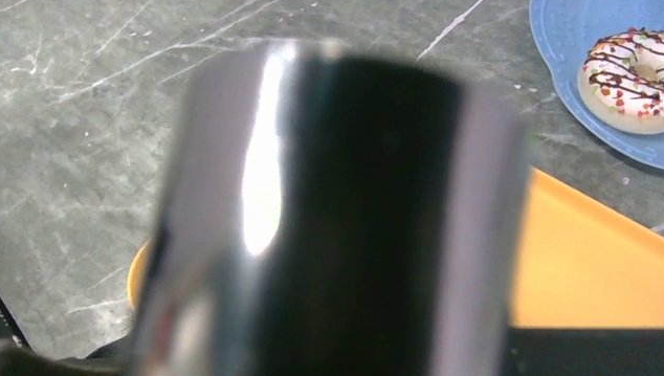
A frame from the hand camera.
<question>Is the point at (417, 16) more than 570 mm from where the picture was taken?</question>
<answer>No</answer>
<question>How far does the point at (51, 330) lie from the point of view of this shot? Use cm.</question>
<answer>Approximately 29.3 cm</answer>
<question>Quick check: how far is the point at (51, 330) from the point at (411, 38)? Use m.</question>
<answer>Approximately 0.330 m</answer>
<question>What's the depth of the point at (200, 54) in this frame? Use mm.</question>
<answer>Approximately 373 mm</answer>
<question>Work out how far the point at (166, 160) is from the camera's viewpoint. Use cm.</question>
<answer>Approximately 33.6 cm</answer>
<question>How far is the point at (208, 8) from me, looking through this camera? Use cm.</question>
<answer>Approximately 39.3 cm</answer>
